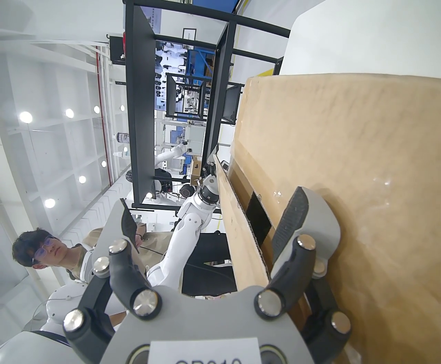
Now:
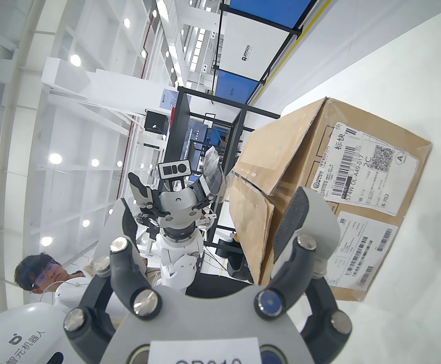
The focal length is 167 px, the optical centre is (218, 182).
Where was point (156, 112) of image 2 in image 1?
[120, 36]
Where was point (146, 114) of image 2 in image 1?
[109, 41]
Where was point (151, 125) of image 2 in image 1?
[119, 56]
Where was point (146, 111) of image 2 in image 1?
[109, 37]
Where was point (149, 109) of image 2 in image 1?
[111, 33]
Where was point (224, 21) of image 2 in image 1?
out of view
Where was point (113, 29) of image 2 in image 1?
out of view
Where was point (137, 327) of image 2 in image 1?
on the gripper
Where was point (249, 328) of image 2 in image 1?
on the gripper
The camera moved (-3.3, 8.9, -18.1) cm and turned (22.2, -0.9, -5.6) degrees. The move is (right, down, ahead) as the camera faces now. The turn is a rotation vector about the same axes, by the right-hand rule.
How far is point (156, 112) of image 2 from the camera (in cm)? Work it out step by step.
Match in image 1: (120, 36)
Lens distortion: too large to triangulate
Estimated depth: about 339.3 cm
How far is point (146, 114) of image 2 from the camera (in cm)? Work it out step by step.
Match in image 1: (109, 41)
Lens distortion: too large to triangulate
Estimated depth: about 339.8 cm
